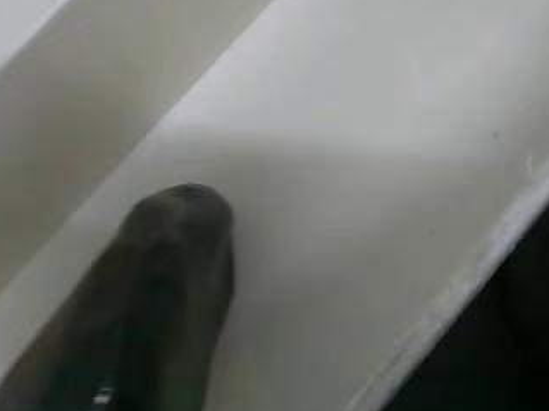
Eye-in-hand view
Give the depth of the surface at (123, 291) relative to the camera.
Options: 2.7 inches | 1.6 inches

2.7 inches

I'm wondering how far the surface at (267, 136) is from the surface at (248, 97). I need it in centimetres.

0.9 centimetres

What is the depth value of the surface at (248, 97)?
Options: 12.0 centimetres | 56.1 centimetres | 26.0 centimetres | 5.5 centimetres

12.0 centimetres

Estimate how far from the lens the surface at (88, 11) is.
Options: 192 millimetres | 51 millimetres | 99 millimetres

99 millimetres

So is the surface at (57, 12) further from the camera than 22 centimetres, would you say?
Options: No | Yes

No

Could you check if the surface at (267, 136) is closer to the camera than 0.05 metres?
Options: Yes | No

No

